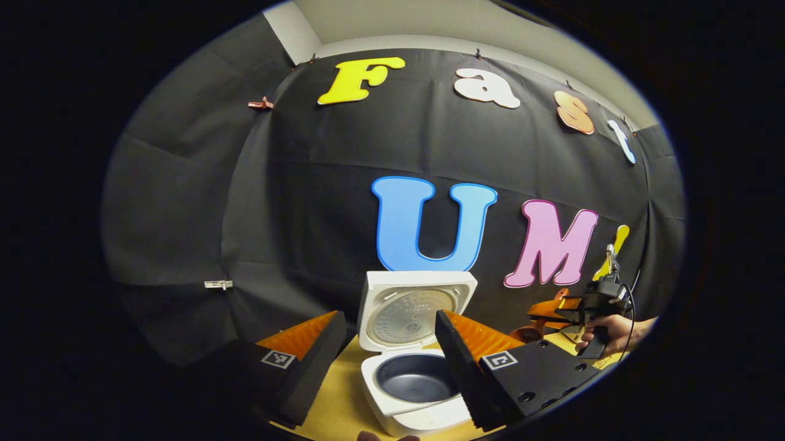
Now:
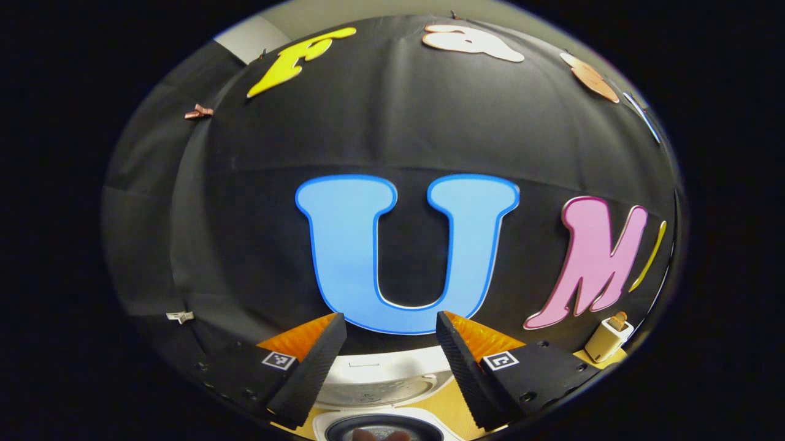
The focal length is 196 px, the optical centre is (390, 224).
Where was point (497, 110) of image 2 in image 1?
[492, 148]
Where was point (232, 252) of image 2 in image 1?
[292, 223]
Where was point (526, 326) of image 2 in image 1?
[505, 283]
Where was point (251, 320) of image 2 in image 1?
[291, 284]
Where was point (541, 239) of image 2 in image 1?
[511, 222]
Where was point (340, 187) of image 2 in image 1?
[402, 183]
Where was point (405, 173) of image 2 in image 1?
[439, 179]
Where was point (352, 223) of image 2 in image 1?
[407, 204]
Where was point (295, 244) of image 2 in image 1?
[363, 216]
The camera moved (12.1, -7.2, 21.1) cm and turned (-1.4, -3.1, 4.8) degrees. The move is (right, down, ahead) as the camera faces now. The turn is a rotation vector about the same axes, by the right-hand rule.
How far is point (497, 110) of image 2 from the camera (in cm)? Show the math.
Same point in image 1: (492, 148)
Lens distortion: too large to triangulate
Depth ~ 22.6 cm
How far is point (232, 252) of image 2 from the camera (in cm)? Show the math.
Same point in image 1: (292, 223)
Lens distortion: too large to triangulate
Depth ~ 37.0 cm
